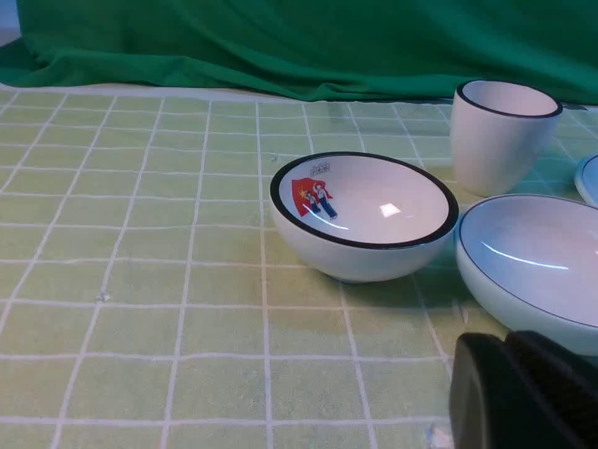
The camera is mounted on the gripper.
1. Along the viewing direction, how far away is pixel (x=512, y=128)?
0.413 metres
2. Is pixel (x=61, y=98) at a shallower depth than pixel (x=195, y=257)?
no
3. what depth is pixel (x=291, y=18) at
0.596 metres
4. Which is further off, pixel (x=237, y=52) or pixel (x=592, y=183)?
pixel (x=237, y=52)
